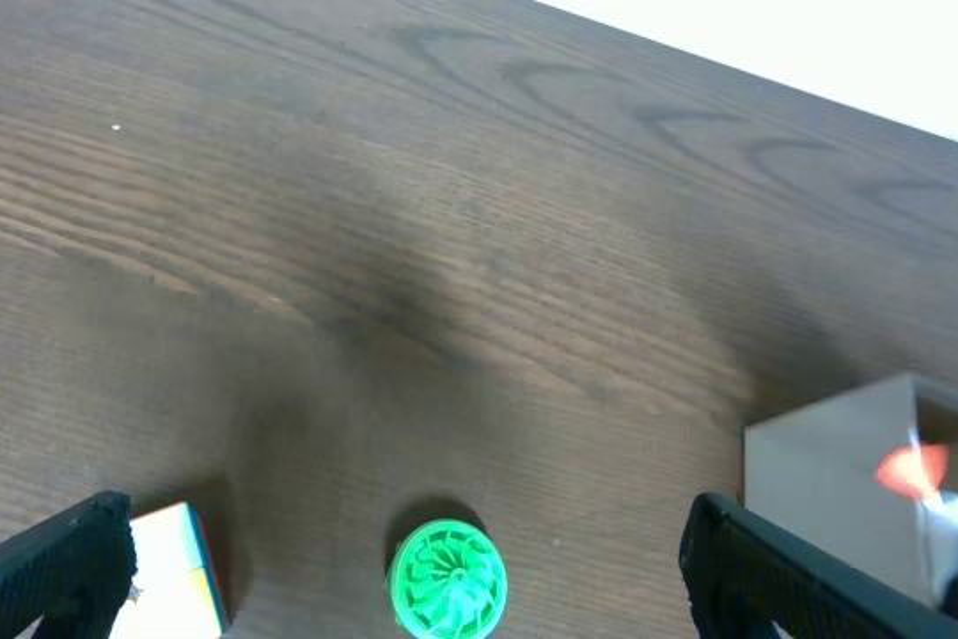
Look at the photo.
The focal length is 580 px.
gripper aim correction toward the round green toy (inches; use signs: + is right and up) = 0.9, -5.4
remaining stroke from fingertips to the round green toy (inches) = 4.2
